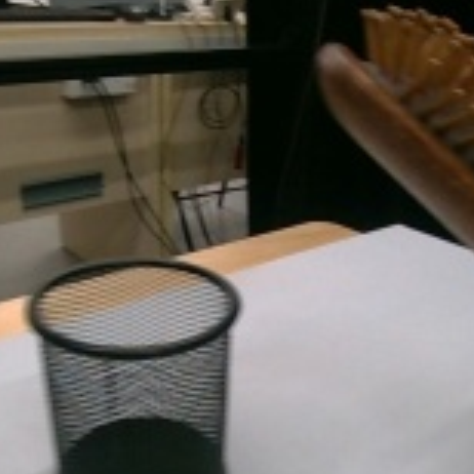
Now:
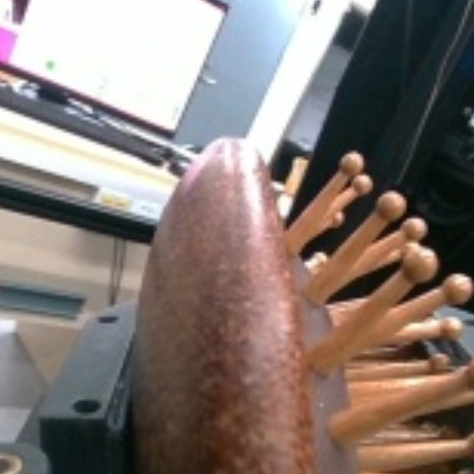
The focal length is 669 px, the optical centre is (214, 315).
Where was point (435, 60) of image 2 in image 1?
out of view
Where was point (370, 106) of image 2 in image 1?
out of view
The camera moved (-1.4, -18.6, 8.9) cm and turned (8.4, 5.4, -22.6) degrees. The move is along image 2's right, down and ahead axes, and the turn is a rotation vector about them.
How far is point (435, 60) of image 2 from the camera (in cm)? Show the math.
Match in image 1: out of view, so can't triangulate
Estimated depth ≈ 127.1 cm
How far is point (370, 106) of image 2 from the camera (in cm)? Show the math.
Match in image 1: out of view, so can't triangulate
Estimated depth ≈ 131.4 cm
